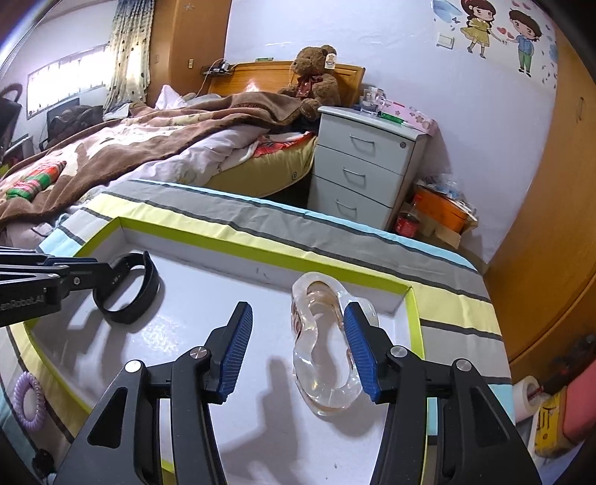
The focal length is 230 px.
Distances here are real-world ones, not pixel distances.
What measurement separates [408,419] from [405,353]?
1.19 inches

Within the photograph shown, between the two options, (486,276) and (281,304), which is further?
(486,276)

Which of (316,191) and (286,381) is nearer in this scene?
(286,381)

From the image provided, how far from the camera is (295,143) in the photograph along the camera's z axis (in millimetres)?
878

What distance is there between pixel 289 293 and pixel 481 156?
1234 mm

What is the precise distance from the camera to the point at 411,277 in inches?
8.42

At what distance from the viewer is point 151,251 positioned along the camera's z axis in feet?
0.62

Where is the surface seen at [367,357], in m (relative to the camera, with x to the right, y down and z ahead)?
(0.027, 0.040, 0.077)

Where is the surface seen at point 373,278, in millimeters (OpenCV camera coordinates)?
(56, 20, 161)

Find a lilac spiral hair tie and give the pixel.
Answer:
(28, 403)

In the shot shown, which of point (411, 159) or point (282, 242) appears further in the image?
point (411, 159)

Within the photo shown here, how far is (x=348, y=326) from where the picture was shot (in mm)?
109

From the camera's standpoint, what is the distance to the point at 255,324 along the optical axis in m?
0.15

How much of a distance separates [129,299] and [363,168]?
854 millimetres

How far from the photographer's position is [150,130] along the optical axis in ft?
2.83

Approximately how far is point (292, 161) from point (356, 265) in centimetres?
75.7

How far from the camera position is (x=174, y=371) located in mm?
63

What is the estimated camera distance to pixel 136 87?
1.53 m
